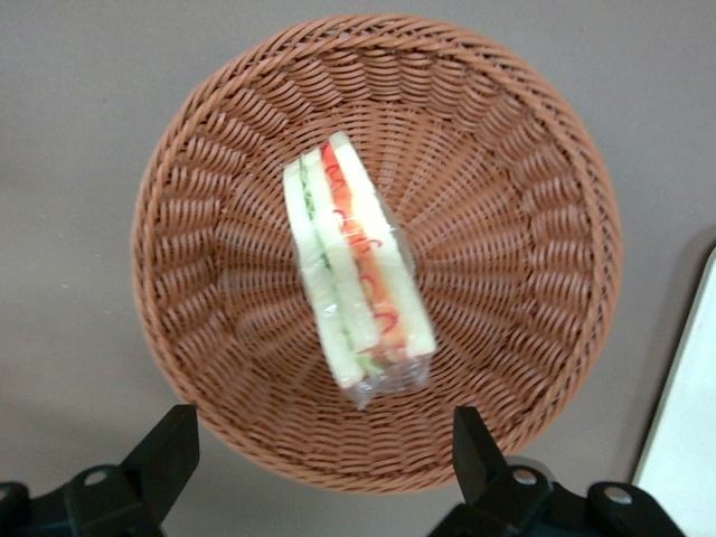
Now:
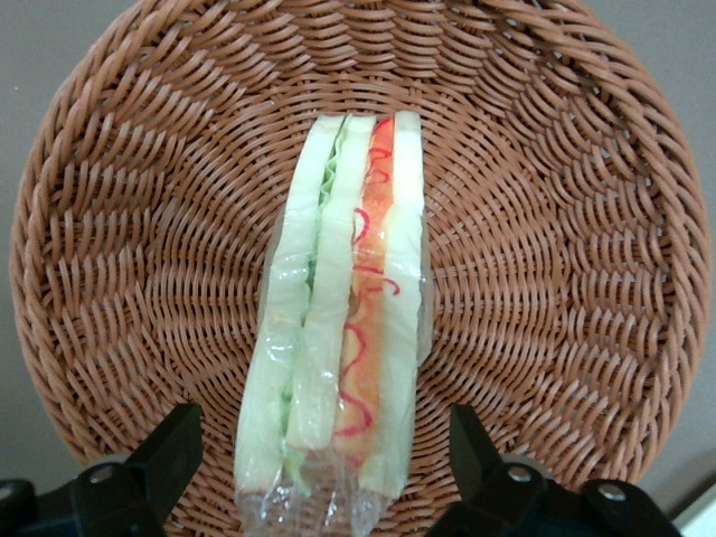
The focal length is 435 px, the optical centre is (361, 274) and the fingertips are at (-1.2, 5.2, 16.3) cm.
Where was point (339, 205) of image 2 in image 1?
[323, 214]
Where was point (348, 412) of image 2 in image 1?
[382, 320]
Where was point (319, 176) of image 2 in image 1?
[303, 203]
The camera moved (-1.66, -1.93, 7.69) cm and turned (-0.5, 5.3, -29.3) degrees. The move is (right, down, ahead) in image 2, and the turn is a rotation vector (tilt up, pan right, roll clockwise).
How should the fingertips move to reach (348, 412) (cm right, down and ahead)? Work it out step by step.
Match in image 1: (382, 320)
Lens distortion: small
Corrected for the turn = (382, 320) rotated by (0.5, -5.3, 29.3) degrees = (319, 311)
Shift in y = 311 - 412 = -101 px
Pixels from centre = 311 - 274 = 37 px
Depth = (focal length * move down - pixels from centre * move ahead) / shift = (435 * (-1.93) - 37 * 7.69) / (-101) = (-839.55 - 284.53) / (-101) = -1124.08 / (-101) = 11.1 cm
Right of the camera = (x - centre x) * depth / focal length = (348 - 361) * 11.1 / 435 = -0.3 cm
Down from the camera = (y - centre y) * depth / focal length = (412 - 274) * 11.1 / 435 = 3.5 cm
Offset = (right, down, depth) - fingertips = (-0.3, 3.5, 11.1) - (-1.2, 5.2, 16.3) = (0.9, -1.7, -5.2) cm
Between the fingers? no
